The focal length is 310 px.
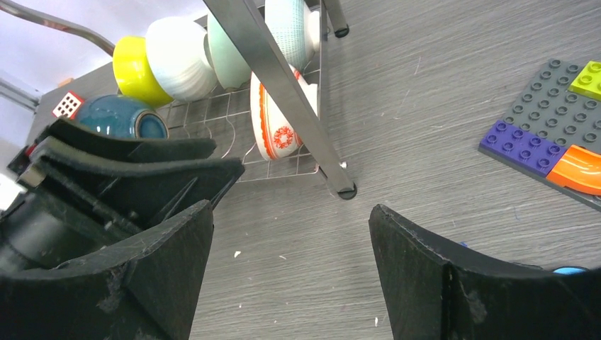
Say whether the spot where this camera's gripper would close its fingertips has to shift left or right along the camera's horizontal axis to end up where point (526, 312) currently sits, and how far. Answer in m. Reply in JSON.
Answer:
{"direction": "right", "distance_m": 0.042}

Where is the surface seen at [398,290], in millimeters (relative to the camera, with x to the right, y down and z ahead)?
(36, 42, 108)

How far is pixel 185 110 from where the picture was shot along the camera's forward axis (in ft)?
1.77

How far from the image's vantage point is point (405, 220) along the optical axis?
0.388 feet

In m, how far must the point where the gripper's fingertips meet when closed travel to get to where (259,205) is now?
0.26

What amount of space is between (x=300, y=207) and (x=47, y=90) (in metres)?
0.84

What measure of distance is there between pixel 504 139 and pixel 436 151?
6.5 cm

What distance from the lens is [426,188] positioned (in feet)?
1.09

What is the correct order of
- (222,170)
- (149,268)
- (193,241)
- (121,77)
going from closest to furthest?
(149,268)
(193,241)
(222,170)
(121,77)

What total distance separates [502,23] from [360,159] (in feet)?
0.80

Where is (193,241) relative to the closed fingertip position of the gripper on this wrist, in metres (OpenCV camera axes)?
(-0.038, 0.008, -0.029)

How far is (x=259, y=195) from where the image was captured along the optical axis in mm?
413

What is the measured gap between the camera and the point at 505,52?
1.177 feet

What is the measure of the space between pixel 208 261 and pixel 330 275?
167mm

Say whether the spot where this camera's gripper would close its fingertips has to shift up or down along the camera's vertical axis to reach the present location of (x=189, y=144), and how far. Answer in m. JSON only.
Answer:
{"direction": "up", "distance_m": 0.045}

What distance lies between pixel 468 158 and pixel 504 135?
0.130 ft

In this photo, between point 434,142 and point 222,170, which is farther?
point 434,142

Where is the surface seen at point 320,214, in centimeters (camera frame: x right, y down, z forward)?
(2.8, 4.9, 36.9)

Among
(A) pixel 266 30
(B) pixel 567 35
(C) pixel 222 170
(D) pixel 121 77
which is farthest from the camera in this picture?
(D) pixel 121 77

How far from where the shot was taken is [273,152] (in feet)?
1.04

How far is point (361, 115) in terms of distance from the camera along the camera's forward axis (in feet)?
1.31

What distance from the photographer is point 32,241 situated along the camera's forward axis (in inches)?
7.15

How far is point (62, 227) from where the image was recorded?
0.607 feet

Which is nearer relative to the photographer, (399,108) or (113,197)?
(113,197)

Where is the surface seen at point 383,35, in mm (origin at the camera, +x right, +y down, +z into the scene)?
(124, -200, 438)

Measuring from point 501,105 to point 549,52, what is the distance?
0.08 m

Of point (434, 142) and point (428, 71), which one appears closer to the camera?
point (434, 142)
